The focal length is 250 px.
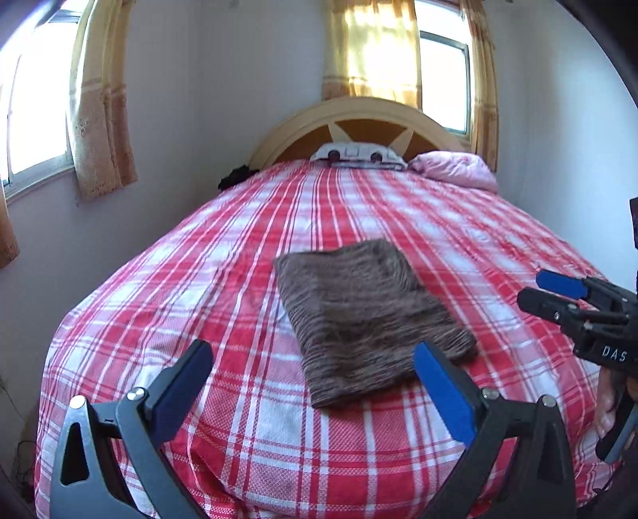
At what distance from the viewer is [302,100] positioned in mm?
1562

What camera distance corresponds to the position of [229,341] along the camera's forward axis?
270mm

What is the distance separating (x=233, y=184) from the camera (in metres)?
1.549

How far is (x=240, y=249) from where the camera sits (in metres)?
0.481

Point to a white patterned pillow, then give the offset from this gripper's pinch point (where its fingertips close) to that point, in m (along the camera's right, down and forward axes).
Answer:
(359,153), offset (0.299, -0.780, 1.273)

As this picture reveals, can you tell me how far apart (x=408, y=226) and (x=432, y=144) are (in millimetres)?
1477

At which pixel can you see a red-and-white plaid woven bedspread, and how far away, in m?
[247, 255], 0.459 m

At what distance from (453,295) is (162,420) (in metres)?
0.399

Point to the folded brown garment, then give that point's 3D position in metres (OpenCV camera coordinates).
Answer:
[367, 319], at (0.062, 0.053, 0.263)

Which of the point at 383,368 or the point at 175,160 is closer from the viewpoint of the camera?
the point at 383,368

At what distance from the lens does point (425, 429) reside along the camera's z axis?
0.567ft

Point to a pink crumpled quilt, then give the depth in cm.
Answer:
(458, 170), 123.7 cm

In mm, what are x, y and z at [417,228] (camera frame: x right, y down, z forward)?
(270, -110, 577)

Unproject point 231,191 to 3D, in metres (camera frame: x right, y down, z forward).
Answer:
(-0.357, -0.359, 1.009)

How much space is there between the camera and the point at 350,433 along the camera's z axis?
18.0cm

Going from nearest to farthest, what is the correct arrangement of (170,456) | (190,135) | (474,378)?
(170,456) → (474,378) → (190,135)

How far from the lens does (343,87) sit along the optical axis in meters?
1.439

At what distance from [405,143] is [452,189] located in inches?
28.76

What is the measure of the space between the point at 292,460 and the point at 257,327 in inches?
6.70

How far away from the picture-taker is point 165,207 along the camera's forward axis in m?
1.433

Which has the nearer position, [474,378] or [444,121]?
[474,378]
